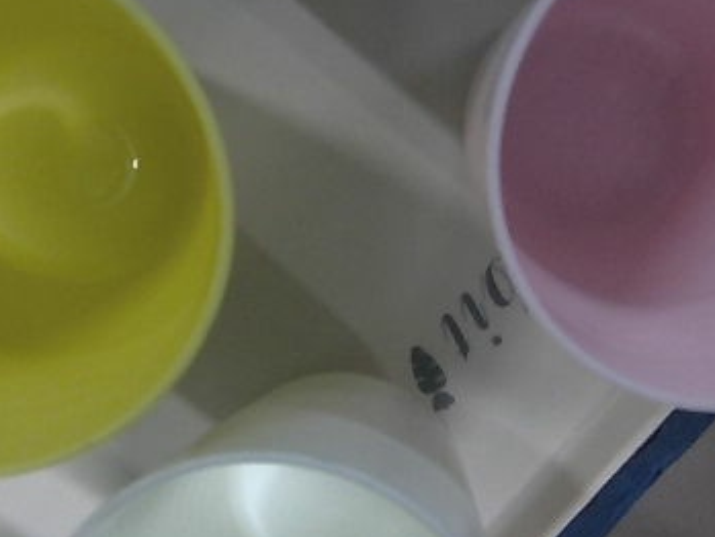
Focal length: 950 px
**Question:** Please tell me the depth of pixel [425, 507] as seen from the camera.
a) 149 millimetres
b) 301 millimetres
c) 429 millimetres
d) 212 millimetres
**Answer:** a)

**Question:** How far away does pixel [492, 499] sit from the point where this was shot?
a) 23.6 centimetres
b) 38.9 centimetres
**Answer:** a)

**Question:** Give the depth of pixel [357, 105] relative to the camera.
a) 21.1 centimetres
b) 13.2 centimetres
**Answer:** a)

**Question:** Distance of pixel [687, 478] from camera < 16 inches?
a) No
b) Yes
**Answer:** b)

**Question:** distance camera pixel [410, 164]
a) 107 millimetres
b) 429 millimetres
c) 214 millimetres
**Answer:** c)

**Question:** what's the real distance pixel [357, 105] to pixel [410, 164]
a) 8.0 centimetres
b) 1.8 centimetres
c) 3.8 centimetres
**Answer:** b)

